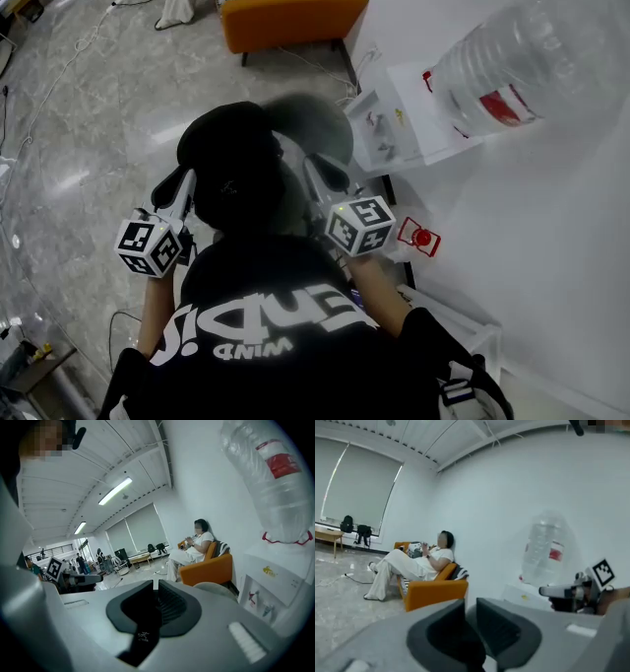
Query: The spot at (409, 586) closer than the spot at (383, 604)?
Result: yes
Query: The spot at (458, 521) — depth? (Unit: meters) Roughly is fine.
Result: 1.57m
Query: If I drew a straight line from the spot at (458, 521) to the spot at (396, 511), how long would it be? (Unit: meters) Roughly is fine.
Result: 1.80m
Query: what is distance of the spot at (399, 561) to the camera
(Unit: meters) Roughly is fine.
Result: 1.03m
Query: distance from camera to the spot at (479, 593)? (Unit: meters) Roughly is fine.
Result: 1.08m
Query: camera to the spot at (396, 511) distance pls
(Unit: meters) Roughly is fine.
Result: 2.12m
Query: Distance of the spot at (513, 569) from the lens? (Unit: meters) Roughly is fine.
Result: 0.89m
